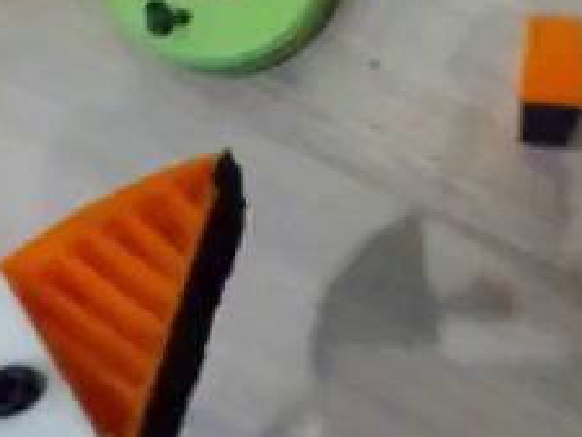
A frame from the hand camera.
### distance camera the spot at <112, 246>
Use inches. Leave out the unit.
7.7

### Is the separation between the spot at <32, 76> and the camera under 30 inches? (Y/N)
Y.

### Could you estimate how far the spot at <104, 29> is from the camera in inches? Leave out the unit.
15.0

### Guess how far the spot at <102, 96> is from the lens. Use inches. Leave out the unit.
14.9

